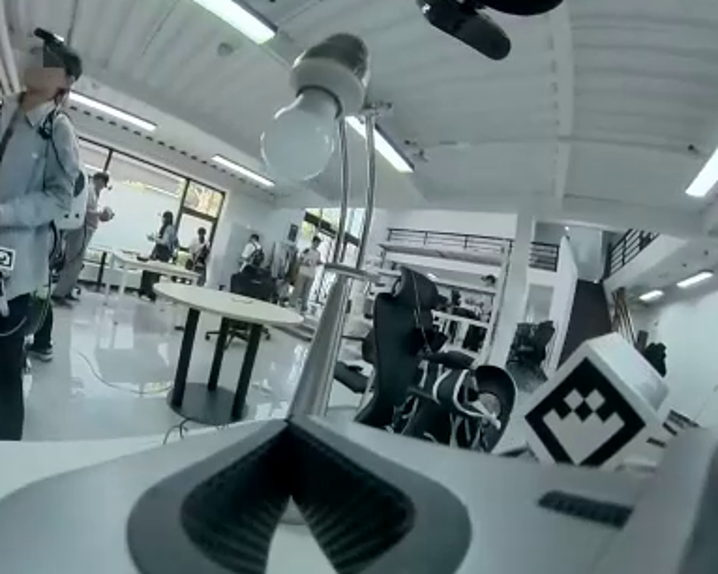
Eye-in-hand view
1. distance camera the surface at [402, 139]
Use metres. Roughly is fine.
about 3.3 metres
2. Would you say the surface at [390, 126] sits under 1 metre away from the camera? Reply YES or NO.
NO
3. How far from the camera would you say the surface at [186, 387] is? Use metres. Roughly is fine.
about 1.7 metres
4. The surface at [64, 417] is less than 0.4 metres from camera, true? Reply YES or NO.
NO
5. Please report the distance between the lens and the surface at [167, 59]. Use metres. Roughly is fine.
about 1.9 metres
